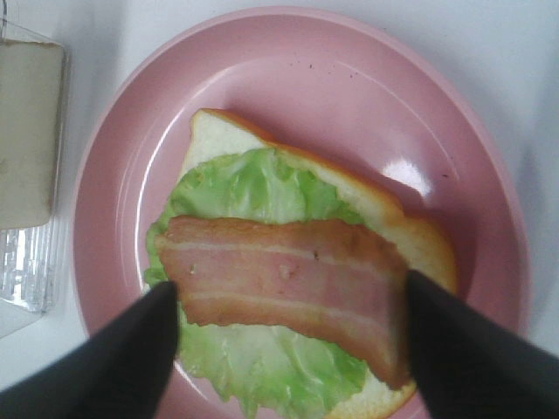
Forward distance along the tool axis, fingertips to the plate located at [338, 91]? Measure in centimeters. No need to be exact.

8 centimeters or so.

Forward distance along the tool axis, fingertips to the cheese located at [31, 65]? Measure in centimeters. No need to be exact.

14 centimeters or so.

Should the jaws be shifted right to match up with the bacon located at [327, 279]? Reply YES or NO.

YES

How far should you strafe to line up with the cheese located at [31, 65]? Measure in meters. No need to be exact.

I'd say 0.13 meters left.

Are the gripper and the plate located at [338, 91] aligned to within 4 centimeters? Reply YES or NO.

NO

